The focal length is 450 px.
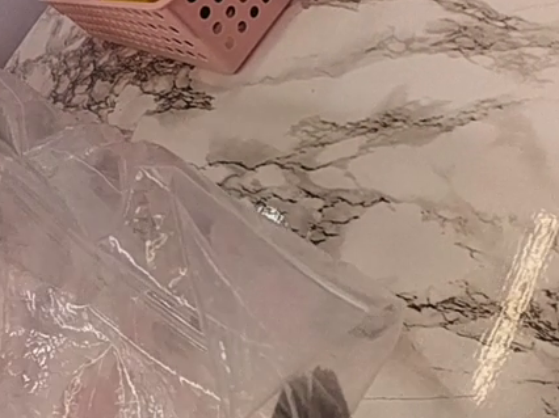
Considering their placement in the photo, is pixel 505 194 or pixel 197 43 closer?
pixel 505 194

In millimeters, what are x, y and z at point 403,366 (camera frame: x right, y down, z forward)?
(52, 68, 183)

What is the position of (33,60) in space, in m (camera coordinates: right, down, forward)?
(-0.354, -0.203, 0.557)

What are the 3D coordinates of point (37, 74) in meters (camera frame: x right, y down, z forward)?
(-0.323, -0.172, 0.524)

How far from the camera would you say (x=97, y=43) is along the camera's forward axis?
457 millimetres

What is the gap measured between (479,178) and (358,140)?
70 mm

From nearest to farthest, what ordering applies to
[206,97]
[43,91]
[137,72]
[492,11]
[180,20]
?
[492,11]
[180,20]
[206,97]
[137,72]
[43,91]

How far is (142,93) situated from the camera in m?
0.362

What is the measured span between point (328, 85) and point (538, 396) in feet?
0.665

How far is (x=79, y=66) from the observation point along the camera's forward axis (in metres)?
0.456

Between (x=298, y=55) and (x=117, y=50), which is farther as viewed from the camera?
(x=117, y=50)

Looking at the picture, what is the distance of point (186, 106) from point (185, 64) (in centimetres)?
4.9

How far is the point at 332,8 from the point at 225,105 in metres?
0.102

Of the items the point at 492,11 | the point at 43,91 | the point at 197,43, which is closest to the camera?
the point at 492,11

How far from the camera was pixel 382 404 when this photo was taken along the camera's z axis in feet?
0.590

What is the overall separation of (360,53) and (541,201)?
0.143 meters

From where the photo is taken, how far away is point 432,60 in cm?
23.5

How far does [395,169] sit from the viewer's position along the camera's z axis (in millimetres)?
221

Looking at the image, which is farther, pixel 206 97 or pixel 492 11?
pixel 206 97

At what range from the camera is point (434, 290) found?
0.619ft

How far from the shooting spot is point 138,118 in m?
0.350

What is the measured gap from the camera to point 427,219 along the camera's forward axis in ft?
0.666

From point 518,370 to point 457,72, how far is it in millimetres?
155
